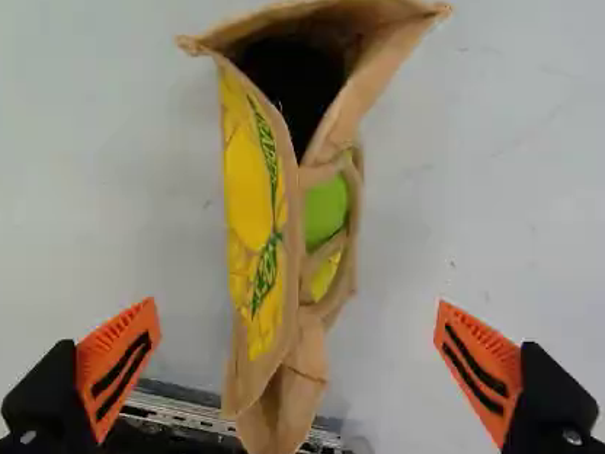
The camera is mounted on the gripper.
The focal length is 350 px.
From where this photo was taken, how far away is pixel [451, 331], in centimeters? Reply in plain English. 16.5 cm or so.
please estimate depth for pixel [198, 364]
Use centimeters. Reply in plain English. Its depth is about 67.5 cm.
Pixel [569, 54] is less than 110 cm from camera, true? Yes
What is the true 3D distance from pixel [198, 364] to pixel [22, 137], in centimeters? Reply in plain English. Best guess: 50.7 cm.
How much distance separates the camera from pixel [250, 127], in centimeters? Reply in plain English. I'd estimate 40.1 cm.
